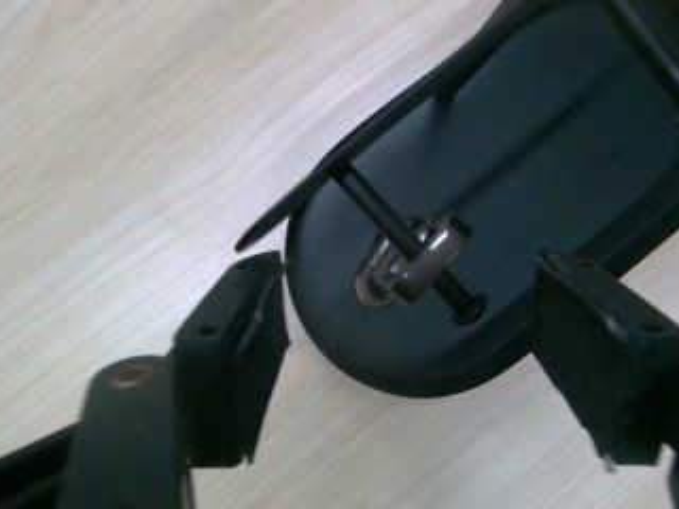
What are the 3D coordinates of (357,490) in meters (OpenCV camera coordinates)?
(0.011, 0.141, 0.272)

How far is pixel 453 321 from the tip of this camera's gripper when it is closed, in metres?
0.168

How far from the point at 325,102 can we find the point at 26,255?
0.624 ft

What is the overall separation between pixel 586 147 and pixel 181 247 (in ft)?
0.809

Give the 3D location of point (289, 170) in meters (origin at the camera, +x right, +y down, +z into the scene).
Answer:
(-0.028, -0.049, 0.269)

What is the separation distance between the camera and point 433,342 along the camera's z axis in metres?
0.271

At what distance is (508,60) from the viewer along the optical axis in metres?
0.267

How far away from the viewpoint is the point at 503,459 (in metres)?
0.273

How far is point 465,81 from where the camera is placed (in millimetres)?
266

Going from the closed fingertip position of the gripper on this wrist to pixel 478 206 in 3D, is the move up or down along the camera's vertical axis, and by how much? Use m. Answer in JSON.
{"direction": "up", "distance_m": 0.036}

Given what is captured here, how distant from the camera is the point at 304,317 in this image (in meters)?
0.268

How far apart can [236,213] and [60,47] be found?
0.442ft

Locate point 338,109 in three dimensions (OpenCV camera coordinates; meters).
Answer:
(0.000, -0.085, 0.269)

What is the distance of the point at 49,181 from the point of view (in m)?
0.267

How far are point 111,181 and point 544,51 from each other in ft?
0.863

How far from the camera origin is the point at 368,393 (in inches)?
10.65

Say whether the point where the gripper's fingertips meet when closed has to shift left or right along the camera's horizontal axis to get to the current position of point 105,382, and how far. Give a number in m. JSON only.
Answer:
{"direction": "left", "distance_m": 0.049}

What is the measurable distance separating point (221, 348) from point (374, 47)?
0.797ft

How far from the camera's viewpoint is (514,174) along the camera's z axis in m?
0.269

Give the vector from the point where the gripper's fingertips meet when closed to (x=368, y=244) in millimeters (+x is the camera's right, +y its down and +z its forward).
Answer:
(1, -13, 156)

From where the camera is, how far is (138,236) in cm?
26.8

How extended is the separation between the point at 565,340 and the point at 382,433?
0.206 meters
